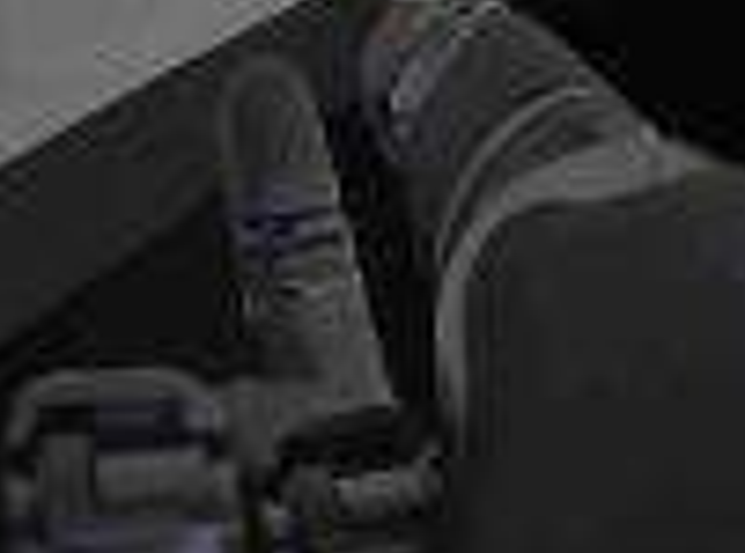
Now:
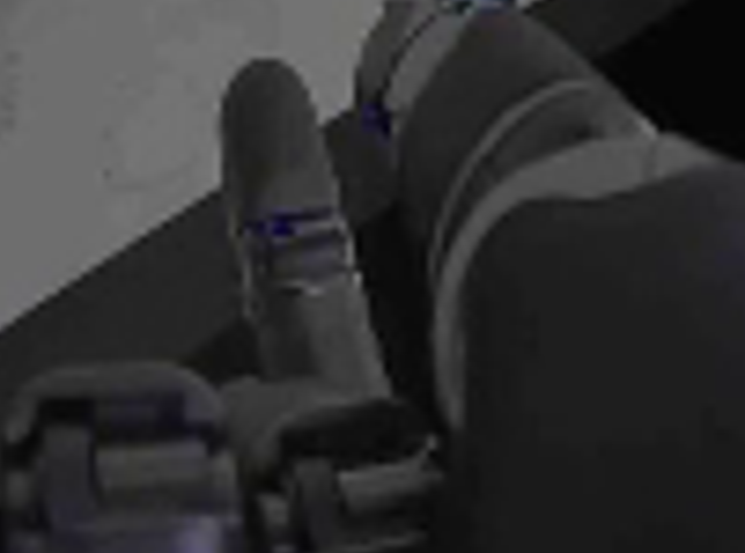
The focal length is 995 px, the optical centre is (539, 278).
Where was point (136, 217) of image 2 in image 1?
[26, 125]
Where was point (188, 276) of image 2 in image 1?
[85, 189]
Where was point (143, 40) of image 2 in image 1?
out of view
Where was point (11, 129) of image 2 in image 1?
out of view
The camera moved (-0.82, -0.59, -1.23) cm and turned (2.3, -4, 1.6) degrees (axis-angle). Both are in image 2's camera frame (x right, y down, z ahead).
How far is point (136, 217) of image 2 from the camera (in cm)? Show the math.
Same point in image 1: (26, 125)
Lens distortion: too large to triangulate
Depth: about 28.9 cm
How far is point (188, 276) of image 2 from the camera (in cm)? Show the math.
Same point in image 1: (85, 189)
Lens distortion: too large to triangulate
Depth: about 36.6 cm
